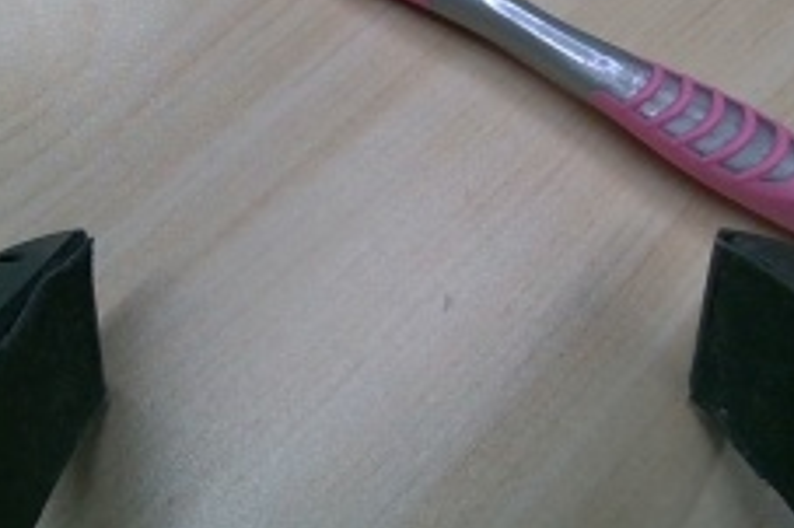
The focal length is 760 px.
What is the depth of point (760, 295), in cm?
7.8
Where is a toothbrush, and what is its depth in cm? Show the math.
Position in the image: (631, 82)
Edge pixels: (640, 140), (679, 74)
Size in the image = √((679 - 640)² + (140 - 74)²) = 77 px
Real size ≈ 1.1 cm
Distance from the camera = focal length · real size / size in the image = 760 · 1.1 / 77 = 10.9 cm
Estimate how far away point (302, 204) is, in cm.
11.5
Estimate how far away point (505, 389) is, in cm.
10.0
